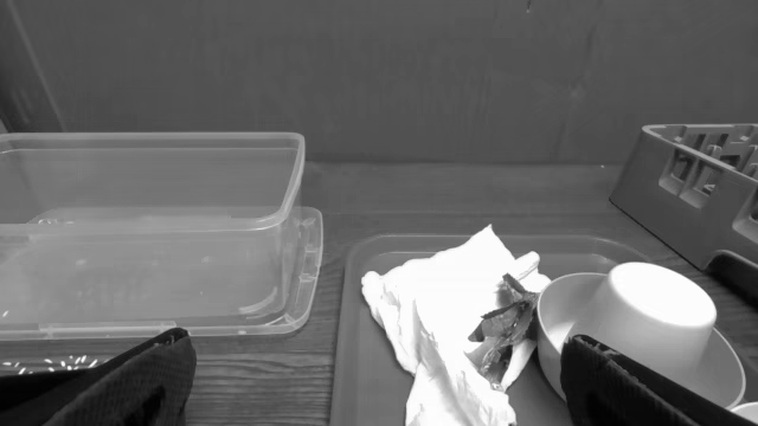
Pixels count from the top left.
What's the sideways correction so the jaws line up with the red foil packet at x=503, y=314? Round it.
4 in right
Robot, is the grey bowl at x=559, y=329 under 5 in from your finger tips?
no
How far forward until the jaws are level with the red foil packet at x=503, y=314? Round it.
approximately 7 in
